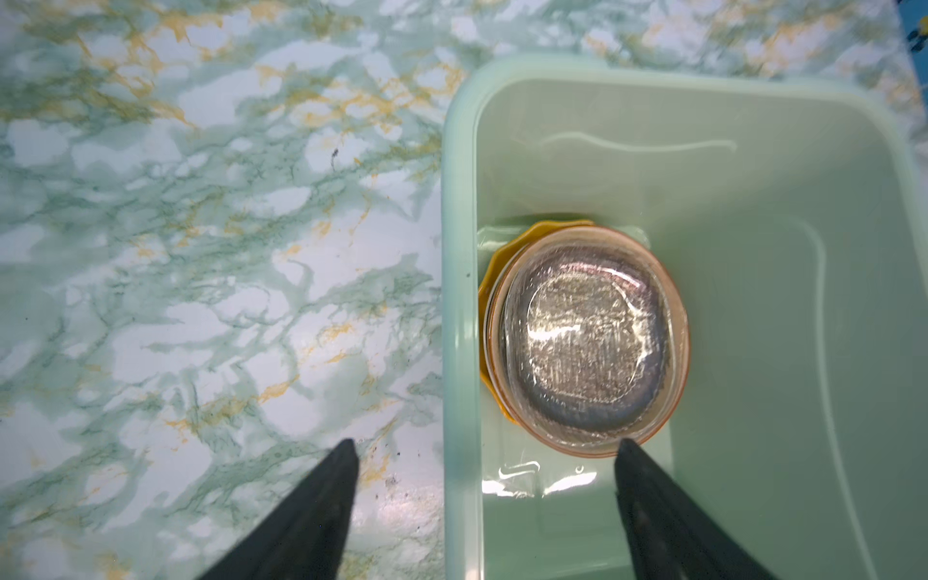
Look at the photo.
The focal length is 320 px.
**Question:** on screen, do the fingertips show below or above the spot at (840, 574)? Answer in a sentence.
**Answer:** In the 2D image, the fingertips are above the spot at (840, 574).

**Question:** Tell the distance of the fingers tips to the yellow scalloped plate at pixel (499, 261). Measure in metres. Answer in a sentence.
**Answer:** The yellow scalloped plate at pixel (499, 261) sits 0.205 metres from the gripper's fingertips.

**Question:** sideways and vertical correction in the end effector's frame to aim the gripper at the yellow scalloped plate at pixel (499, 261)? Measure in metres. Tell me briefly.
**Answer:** Go 0.018 metres to the right and 0.035 metres down.

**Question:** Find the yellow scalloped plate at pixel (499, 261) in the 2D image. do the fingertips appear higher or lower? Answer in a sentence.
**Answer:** The fingertips are lower in the 2D image.

